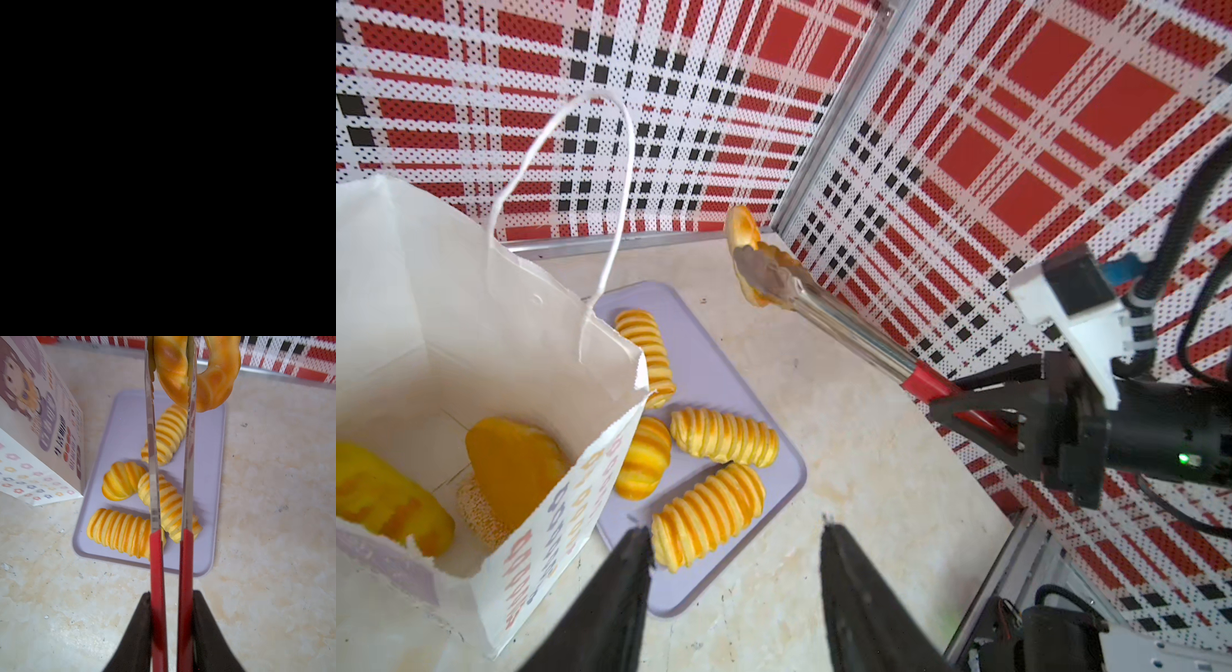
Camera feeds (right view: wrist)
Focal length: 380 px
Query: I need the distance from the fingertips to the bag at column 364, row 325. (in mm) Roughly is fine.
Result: 330 mm
